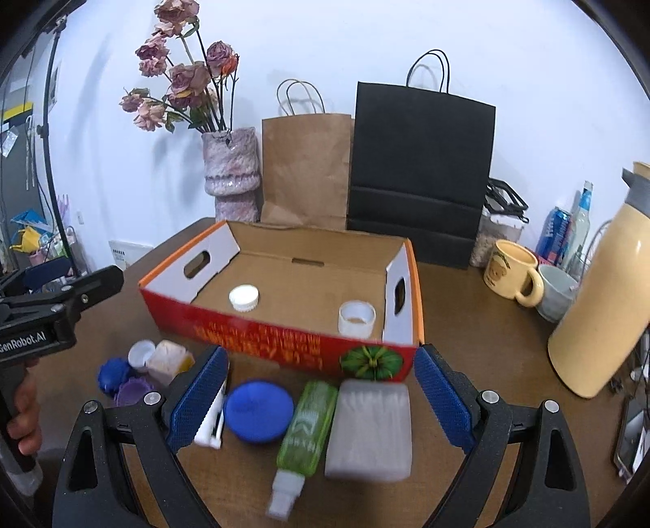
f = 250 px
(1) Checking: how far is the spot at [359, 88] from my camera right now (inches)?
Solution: About 13.2 inches from the camera.
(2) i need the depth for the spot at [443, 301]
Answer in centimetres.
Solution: Around 35.9 centimetres.
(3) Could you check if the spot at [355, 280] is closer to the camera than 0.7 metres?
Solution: yes
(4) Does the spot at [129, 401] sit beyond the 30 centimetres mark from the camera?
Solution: no
